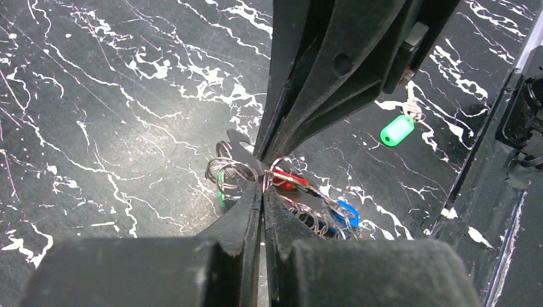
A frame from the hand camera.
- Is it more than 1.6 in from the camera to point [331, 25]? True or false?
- true
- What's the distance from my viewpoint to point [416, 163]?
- 11.7 in
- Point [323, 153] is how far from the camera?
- 11.1 in
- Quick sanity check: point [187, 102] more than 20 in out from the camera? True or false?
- false
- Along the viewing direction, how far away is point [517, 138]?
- 12.9 in
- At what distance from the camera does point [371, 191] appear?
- 10.9 in
